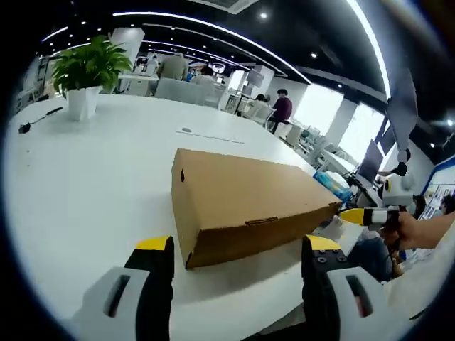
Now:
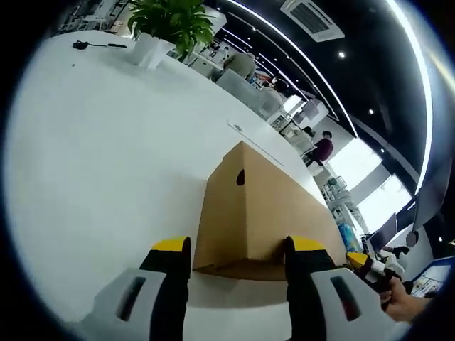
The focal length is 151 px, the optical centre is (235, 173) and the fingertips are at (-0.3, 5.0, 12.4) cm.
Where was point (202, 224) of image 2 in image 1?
[178, 224]
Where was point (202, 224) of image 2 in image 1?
[177, 224]
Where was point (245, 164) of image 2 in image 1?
[182, 164]
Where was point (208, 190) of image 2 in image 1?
[173, 196]
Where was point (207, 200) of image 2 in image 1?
[174, 206]
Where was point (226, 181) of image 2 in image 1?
[178, 183]
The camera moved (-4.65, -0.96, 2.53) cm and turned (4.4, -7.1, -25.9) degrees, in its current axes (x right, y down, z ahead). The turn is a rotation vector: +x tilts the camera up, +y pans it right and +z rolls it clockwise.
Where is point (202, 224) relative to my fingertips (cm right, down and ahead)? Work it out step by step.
In image 1: (178, 224)
Lens distortion: too large to triangulate
Estimated depth ≈ 17.4 cm
Right of the camera ≈ -4.0 cm
Down from the camera ≈ 6.3 cm
Offset = (right, down, depth) - fingertips = (-4.0, 6.3, 17.4) - (-0.3, 5.0, 12.4) = (-3.7, 1.3, 5.0) cm
Between the fingers? no
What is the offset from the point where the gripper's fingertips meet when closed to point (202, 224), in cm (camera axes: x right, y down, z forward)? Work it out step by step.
In image 1: (177, 224)
Lens distortion: too large to triangulate
Estimated depth ≈ 17.7 cm
Right of the camera ≈ -4.2 cm
Down from the camera ≈ 6.3 cm
Offset = (right, down, depth) - fingertips = (-4.2, 6.3, 17.7) - (-0.3, 5.0, 12.4) = (-3.9, 1.3, 5.3) cm
Between the fingers? no
